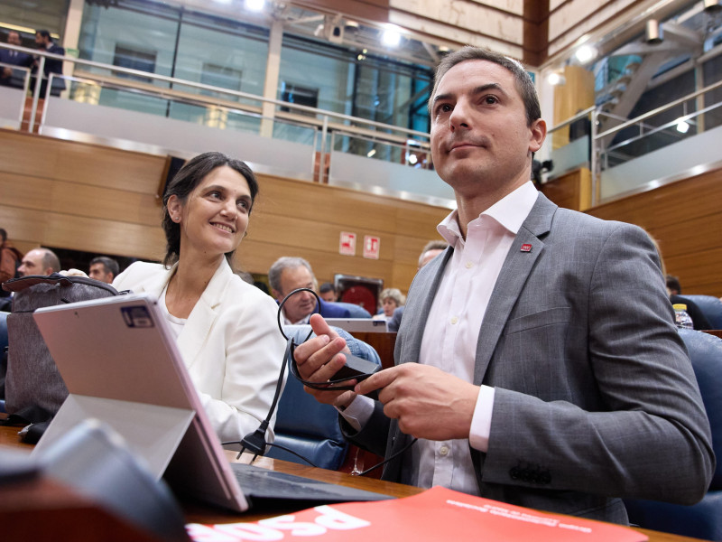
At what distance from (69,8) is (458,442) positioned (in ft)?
32.1

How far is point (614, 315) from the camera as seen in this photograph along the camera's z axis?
3.05 feet

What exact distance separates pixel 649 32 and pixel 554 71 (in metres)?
1.52

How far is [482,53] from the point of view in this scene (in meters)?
1.36

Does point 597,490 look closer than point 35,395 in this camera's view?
Yes

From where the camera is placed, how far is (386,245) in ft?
24.1

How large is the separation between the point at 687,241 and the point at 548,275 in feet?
19.4

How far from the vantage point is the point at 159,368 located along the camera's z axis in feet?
1.92

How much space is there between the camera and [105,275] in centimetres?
511

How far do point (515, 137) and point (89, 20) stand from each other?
9464 millimetres

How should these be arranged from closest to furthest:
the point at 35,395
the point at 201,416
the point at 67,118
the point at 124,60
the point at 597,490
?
the point at 201,416 < the point at 597,490 < the point at 35,395 < the point at 67,118 < the point at 124,60

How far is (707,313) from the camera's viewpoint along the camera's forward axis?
3.41 metres

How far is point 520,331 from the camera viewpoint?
1007 mm

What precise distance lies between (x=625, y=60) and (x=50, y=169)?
8.22m

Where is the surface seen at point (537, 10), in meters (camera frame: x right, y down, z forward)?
(2.66, -3.93, 8.34)

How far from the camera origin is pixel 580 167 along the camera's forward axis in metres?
7.28

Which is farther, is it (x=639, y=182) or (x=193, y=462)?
(x=639, y=182)

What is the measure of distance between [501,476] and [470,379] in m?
0.28

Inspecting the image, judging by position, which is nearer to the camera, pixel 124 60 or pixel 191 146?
pixel 191 146

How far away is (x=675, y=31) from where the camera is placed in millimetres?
7676

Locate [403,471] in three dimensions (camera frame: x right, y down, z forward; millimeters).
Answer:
(90, 422, 1167)

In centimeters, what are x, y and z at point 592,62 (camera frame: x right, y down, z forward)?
(341, -306, 814)

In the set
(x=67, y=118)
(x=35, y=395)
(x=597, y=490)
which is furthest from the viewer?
(x=67, y=118)
